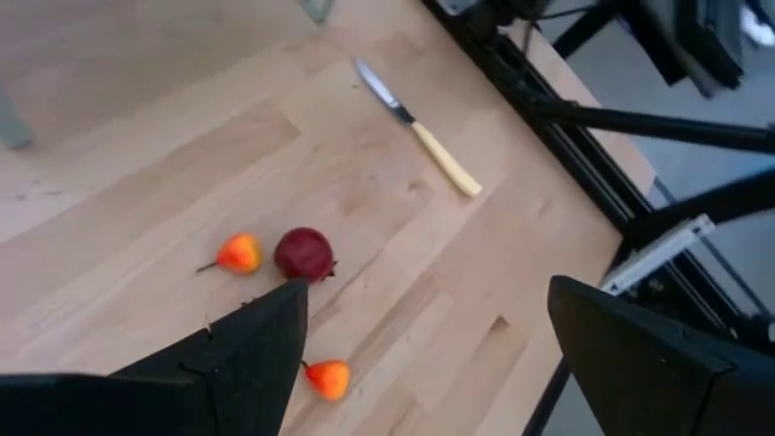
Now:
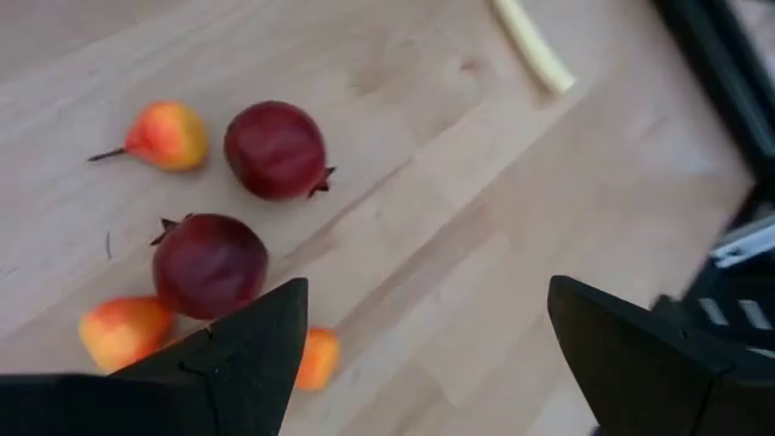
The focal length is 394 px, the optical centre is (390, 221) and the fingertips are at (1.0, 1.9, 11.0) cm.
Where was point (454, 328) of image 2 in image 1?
[421, 359]
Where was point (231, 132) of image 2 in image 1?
[279, 248]
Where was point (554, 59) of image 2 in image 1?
[467, 175]
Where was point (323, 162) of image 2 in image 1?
[331, 259]
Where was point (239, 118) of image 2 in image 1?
[283, 239]
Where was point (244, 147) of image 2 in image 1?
[287, 255]
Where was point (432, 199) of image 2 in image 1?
[397, 274]
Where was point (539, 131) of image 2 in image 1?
[463, 221]
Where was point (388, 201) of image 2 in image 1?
[370, 278]
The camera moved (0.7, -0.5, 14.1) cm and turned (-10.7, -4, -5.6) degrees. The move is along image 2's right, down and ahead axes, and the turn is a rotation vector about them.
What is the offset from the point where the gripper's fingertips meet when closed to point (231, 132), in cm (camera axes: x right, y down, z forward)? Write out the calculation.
Same point in image 1: (279, 248)
Lens distortion: small
Corrected for the turn = (279, 248) rotated by (10.7, 4, 5.6) degrees = (309, 165)
Shift in x = 309 − 231 = 78 px
Pixels from centre = 309 − 390 = -81 px
Depth = (focal length × move right − pixels from centre × move ahead) ÷ shift = (394 × 0.7 − (-81) × 14.1) ÷ 78 = (275.8 − (-1142.1)) ÷ 78 = 1417.9 ÷ 78 = 18.2 cm
Right of the camera = (x − centre x) × depth ÷ focal length = (231 − 390) × 18.2 ÷ 394 = -7.3 cm
Down from the camera = (y − centre y) × depth ÷ focal length = (132 − 221) × 18.2 ÷ 394 = -4.1 cm
From the fingertips = (right, down, depth) − fingertips = (-7.3, -4.1, 18.2) − (1.0, 1.9, 11.0) = (-8.3, -6.0, 7.2) cm
Between the fingers? no
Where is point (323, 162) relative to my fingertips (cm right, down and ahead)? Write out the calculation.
Same point in image 1: (331, 259)
Lens distortion: small
Corrected for the turn = (331, 259) rotated by (10.7, 4, 5.6) degrees = (359, 181)
Shift in x = 359 − 323 = 36 px
Pixels from centre = 359 − 390 = -31 px
Depth = (focal length × move right − pixels from centre × move ahead) ÷ shift = (394 × 0.7 − (-31) × 14.1) ÷ 36 = (275.8 − (-437.1)) ÷ 36 = 712.9 ÷ 36 = 19.8 cm
Right of the camera = (x − centre x) × depth ÷ focal length = (323 − 390) × 19.8 ÷ 394 = -3.4 cm
Down from the camera = (y − centre y) × depth ÷ focal length = (162 − 221) × 19.8 ÷ 394 = -3.0 cm
From the fingertips = (right, down, depth) − fingertips = (-3.4, -3.0, 19.8) − (1.0, 1.9, 11.0) = (-4.4, -4.9, 8.8) cm
Between the fingers? no
